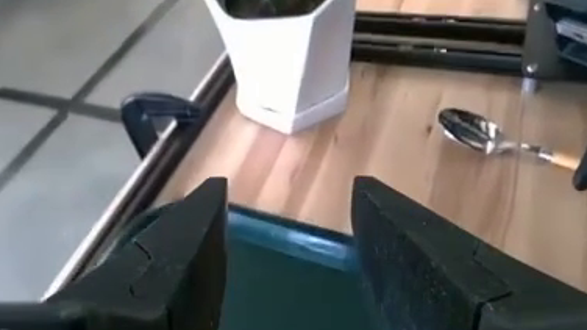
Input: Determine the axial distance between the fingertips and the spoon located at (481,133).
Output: approximately 0.324 m
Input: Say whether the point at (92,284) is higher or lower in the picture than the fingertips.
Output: lower
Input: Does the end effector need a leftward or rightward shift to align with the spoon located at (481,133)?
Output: right
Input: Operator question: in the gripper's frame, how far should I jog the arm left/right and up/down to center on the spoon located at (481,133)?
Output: right 0.196 m, down 0.115 m
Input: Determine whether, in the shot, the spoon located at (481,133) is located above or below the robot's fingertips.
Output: above
